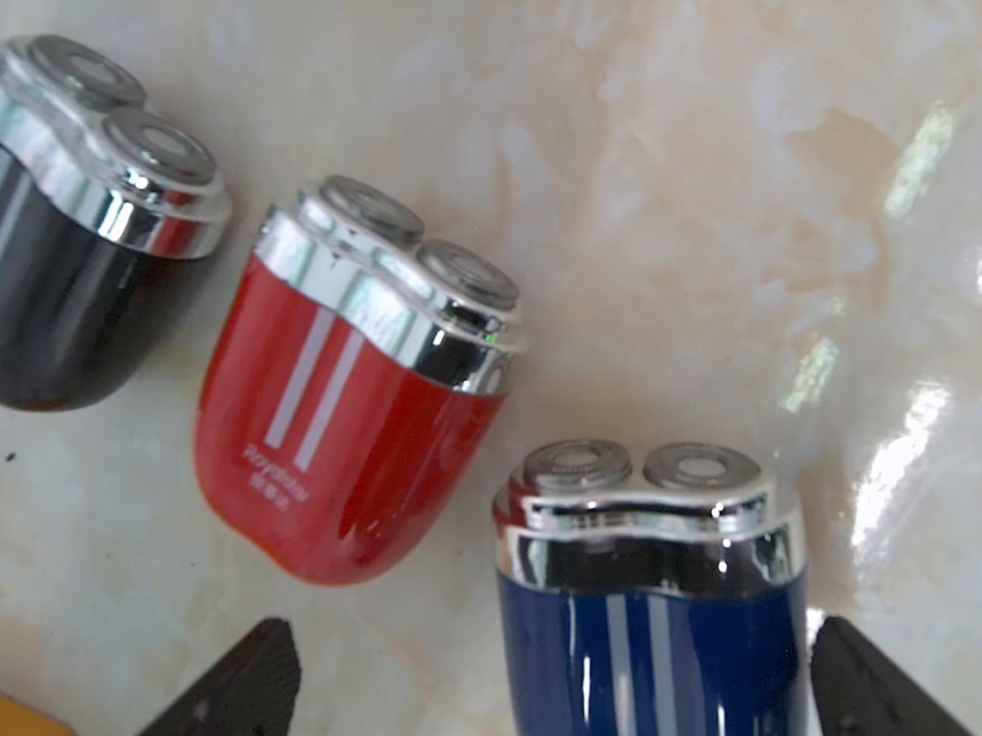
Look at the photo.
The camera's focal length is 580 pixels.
Is the gripper to the left of the dark blue shaver at pixel (653, 567) in the image? (Y/N)
Y
What is the distance between the camera and the dark blue shaver at pixel (653, 567)? No need to be exact. Answer in a sentence.
It's 9 cm away.
